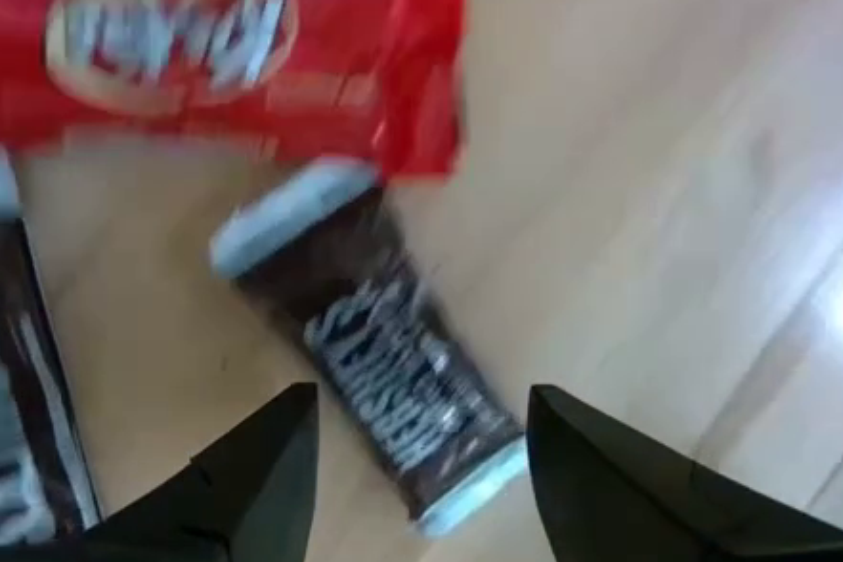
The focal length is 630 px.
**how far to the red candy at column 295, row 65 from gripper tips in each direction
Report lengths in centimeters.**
2.4 cm left, 5.8 cm up and 0.6 cm forward from the fingertips.

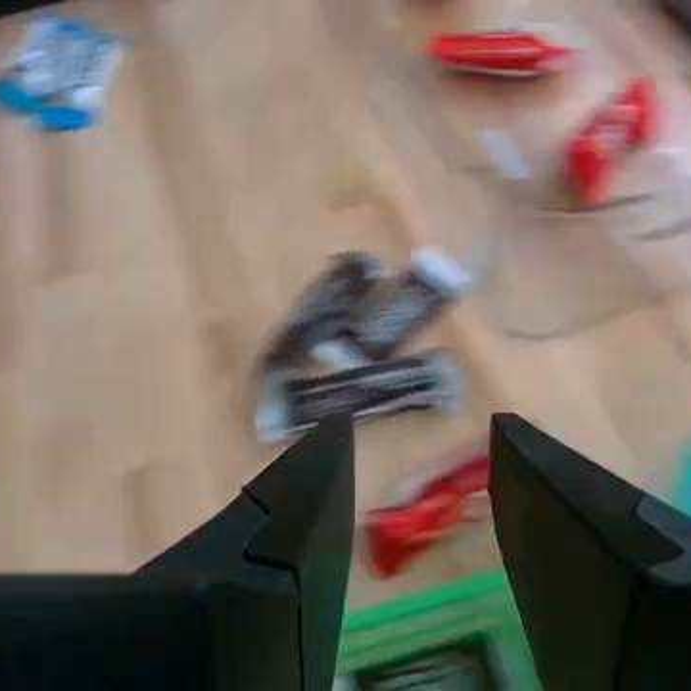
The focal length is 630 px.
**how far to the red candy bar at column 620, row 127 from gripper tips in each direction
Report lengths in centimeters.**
12.1 cm right, 4.5 cm up and 26.6 cm forward from the fingertips.

